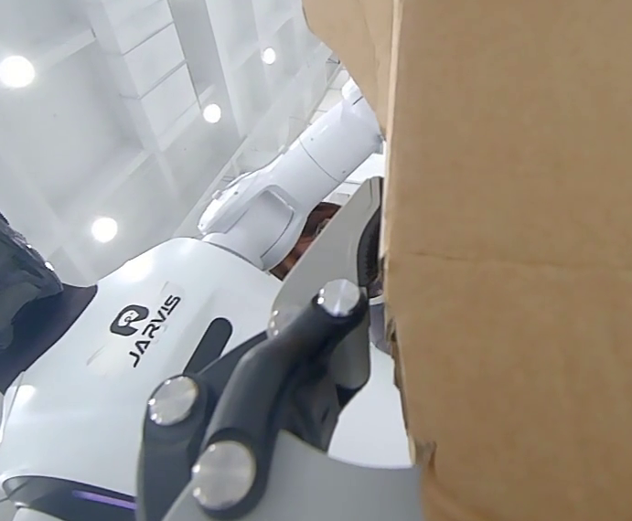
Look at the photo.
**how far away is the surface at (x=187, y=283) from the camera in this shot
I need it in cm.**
49.3cm

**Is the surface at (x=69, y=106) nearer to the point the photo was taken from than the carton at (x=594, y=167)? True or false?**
False

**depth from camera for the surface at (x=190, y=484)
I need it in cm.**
7.0cm

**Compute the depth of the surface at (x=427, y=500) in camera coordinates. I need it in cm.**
5.9cm

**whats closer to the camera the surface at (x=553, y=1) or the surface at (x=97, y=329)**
The surface at (x=553, y=1)

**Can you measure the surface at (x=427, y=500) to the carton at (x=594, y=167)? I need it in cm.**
6.0cm

